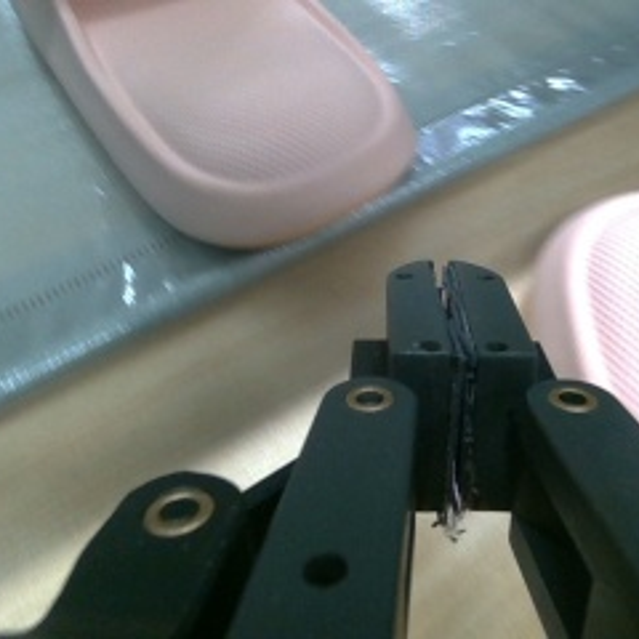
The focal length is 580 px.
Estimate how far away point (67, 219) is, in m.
0.189
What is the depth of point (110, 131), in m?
0.173
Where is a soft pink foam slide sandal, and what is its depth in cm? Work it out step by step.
Position in the image: (235, 99)
Opposite edges: (89, 123), (411, 123)
Size in the image = 411 - 89 = 322 px
Real size ≈ 10.1 cm
Distance from the camera = focal length × real size / size in the image = 580 × 10.1 / 322 = 18.2 cm
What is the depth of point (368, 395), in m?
0.076
